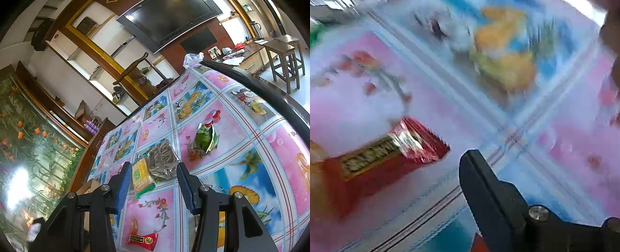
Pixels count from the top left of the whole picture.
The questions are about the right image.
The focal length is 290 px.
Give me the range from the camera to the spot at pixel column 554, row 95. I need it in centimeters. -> 21.6 cm
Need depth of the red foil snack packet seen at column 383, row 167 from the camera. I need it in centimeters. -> 14.9 cm
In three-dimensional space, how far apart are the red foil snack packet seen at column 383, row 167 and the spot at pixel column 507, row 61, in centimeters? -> 12.9 cm
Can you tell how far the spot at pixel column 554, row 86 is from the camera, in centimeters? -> 22.2 cm
